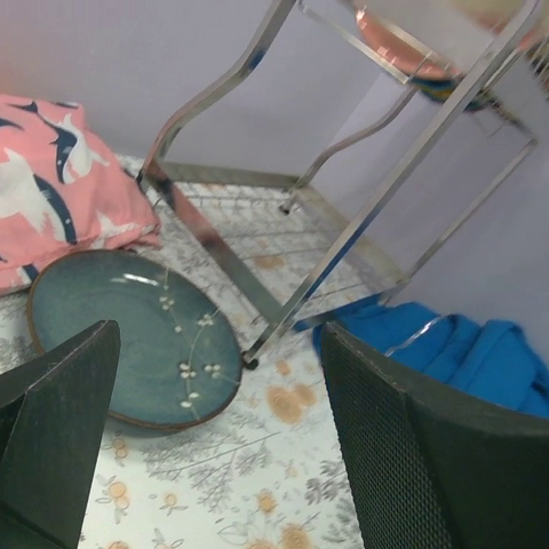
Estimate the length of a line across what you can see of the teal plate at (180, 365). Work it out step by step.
Actual size: about 20.5 cm
Edges: (54, 262), (221, 411)
Apparent size = sqrt((221 - 54)^2 + (411 - 262)^2) = 224 px
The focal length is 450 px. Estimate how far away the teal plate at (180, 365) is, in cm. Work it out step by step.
Distance from the camera = focal length * actual size / apparent size = 450 * 20.5 / 224 = 41.2 cm
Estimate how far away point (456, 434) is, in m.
0.063
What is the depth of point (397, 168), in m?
0.365
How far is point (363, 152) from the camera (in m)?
0.894
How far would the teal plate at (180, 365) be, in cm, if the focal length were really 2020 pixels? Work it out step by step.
Distance from the camera = focal length * actual size / apparent size = 2020 * 20.5 / 224 = 184.9 cm
